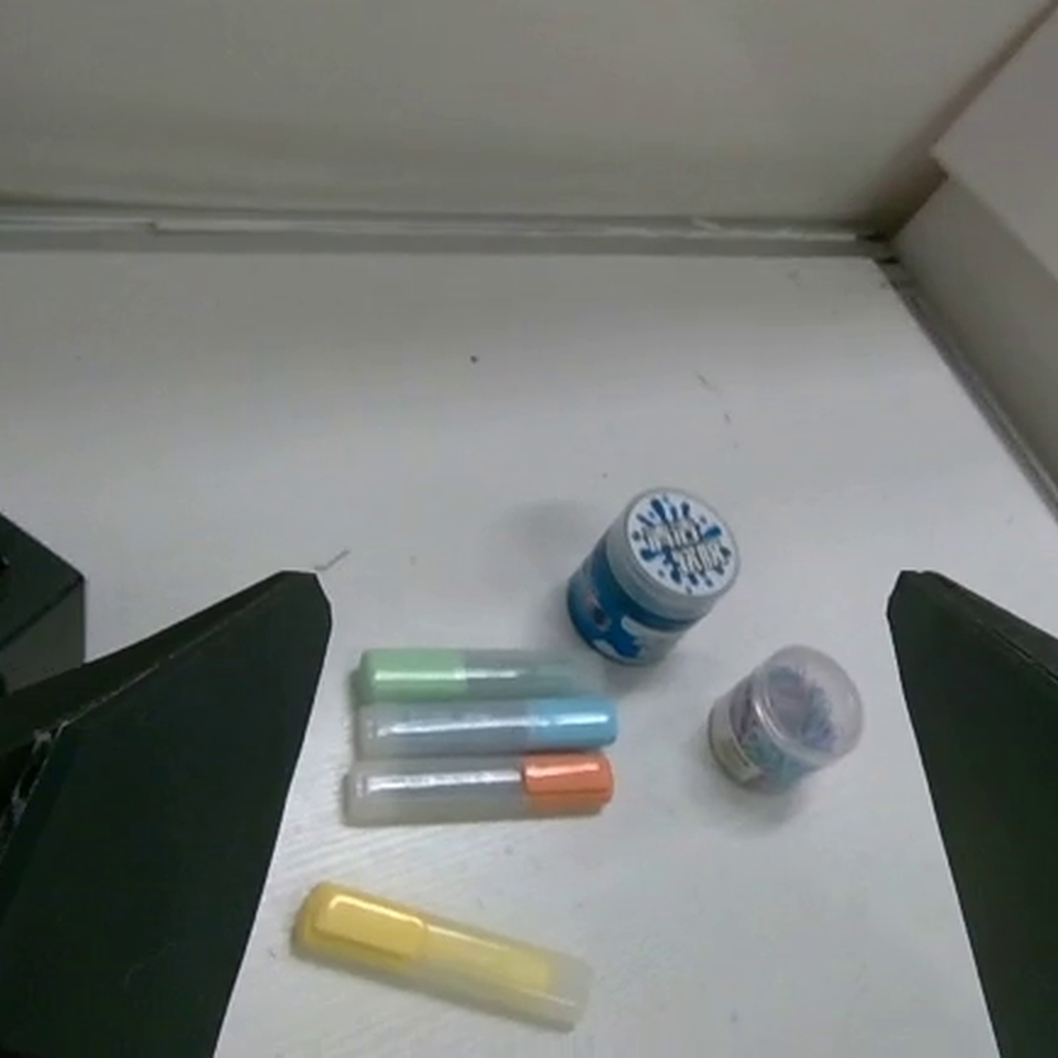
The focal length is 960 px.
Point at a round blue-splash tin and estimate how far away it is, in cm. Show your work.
Position in the image: (661, 569)
Edges: (595, 646), (711, 508)
Size in pixels = sqrt((711 - 595)^2 + (646 - 508)^2) = 180 px
Physical size ≈ 9.0 cm
Depth = focal length * physical size / size in pixels = 960 * 9.0 / 180 = 48.0 cm
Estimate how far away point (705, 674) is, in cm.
50.9
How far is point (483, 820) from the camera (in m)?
0.412
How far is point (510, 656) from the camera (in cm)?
44.8
